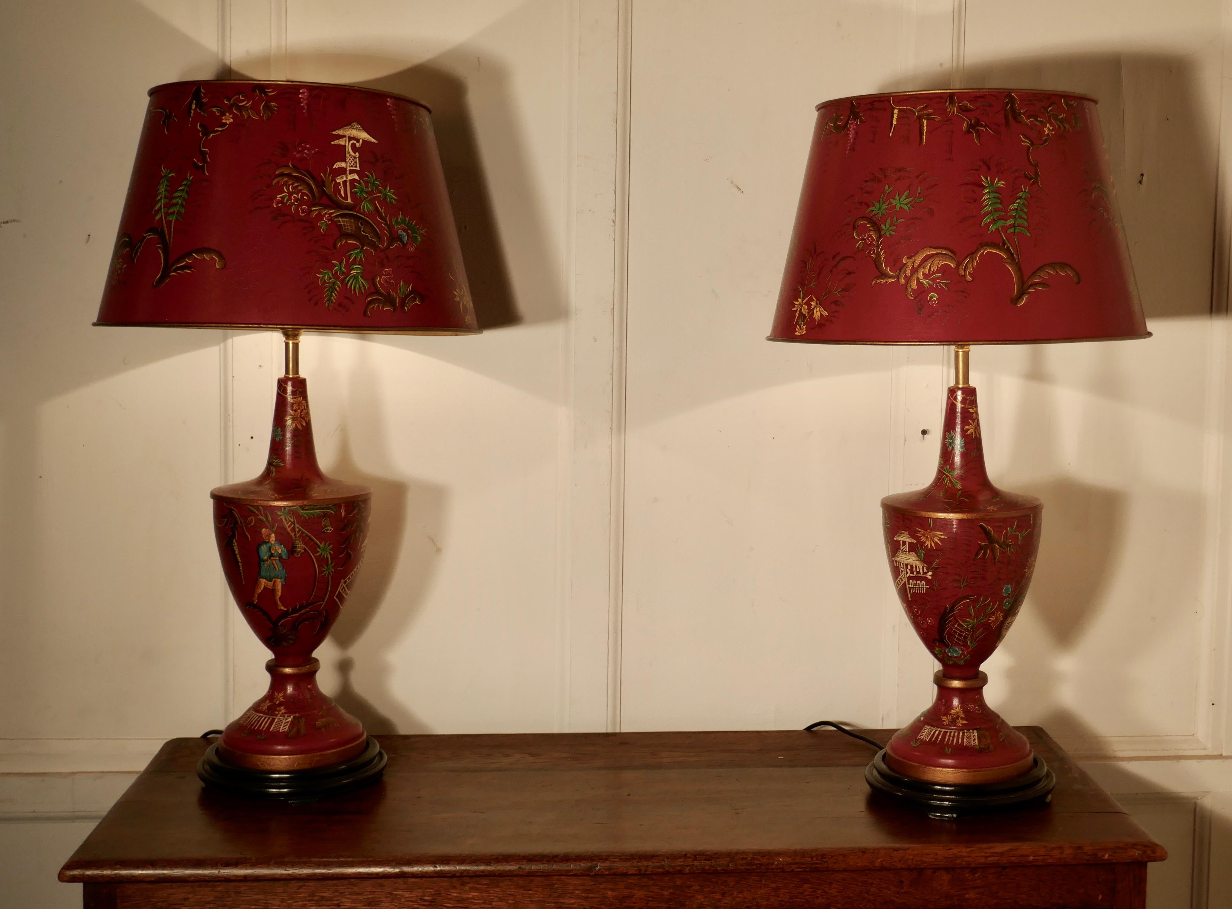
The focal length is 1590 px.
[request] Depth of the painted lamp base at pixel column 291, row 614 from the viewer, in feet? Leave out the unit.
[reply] 5.5
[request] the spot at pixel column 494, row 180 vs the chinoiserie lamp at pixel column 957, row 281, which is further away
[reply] spot at pixel column 494, row 180
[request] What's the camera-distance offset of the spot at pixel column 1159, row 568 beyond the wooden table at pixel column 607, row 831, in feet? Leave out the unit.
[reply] 1.2
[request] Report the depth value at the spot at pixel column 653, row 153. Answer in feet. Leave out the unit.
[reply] 6.3
